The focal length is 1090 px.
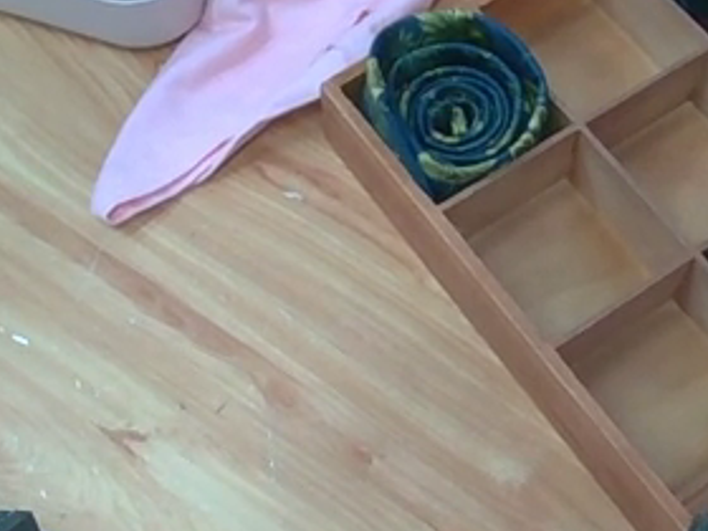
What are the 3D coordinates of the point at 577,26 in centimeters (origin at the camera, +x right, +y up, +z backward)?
(12.1, 12.7, -59.8)

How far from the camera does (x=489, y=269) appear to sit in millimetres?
538

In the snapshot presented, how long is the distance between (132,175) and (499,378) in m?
0.211

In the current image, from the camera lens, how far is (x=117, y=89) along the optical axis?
0.598 m

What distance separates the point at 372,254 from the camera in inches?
21.57

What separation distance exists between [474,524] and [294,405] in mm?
101

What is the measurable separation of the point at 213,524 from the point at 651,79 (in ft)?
0.977

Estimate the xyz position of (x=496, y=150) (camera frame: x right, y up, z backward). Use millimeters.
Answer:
(67, 53, -516)

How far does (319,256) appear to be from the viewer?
1.800ft

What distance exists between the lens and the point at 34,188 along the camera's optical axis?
0.572m

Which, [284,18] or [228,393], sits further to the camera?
[284,18]

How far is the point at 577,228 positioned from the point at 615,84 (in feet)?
0.289

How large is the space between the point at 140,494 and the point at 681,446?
0.251 meters

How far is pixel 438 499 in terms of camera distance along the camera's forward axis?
490 mm

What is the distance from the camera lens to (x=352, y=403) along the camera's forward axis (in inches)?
20.16

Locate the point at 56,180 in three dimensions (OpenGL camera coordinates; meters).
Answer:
(-0.152, 0.042, -0.573)

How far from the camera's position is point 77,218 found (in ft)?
1.847

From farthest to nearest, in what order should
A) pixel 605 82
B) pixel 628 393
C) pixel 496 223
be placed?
pixel 605 82 → pixel 496 223 → pixel 628 393

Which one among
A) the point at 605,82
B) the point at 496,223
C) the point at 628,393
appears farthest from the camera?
the point at 605,82

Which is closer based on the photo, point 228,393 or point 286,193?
point 228,393

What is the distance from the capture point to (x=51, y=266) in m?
0.550

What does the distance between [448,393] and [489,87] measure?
0.488 feet
